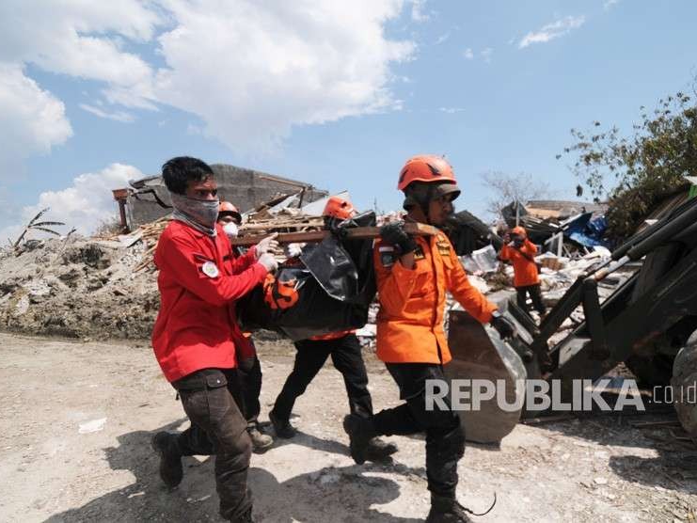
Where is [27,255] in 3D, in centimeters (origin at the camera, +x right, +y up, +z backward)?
(-1039, 20, -1472)

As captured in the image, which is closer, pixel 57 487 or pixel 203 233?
pixel 203 233

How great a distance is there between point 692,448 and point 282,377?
12.7 ft

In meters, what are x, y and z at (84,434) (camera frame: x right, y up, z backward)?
(-2.25, -1.47, -3.86)

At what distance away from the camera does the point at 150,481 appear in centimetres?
305

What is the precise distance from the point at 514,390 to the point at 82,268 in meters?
11.9

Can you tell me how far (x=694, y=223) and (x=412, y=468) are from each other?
2.50m

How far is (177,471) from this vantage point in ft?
9.26

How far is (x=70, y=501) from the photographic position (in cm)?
288

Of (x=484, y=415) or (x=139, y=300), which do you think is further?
(x=139, y=300)

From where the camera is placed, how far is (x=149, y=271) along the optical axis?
11.0 m

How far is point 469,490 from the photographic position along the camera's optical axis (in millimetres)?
2746

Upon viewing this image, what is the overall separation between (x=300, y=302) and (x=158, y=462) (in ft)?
6.02

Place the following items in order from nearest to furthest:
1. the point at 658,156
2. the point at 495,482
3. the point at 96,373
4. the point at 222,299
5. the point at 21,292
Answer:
the point at 222,299 < the point at 495,482 < the point at 96,373 < the point at 21,292 < the point at 658,156

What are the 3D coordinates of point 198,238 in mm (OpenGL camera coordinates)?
(-760, 117, -2302)

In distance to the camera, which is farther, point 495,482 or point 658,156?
point 658,156

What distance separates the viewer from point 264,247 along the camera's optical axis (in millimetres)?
2572

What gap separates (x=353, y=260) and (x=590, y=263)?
33.9ft

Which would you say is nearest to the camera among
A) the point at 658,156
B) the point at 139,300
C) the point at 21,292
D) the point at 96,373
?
the point at 96,373

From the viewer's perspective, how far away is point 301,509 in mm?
2666

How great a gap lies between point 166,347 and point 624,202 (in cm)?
1453

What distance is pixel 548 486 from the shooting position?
2.78 metres

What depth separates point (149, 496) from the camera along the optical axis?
2.88m
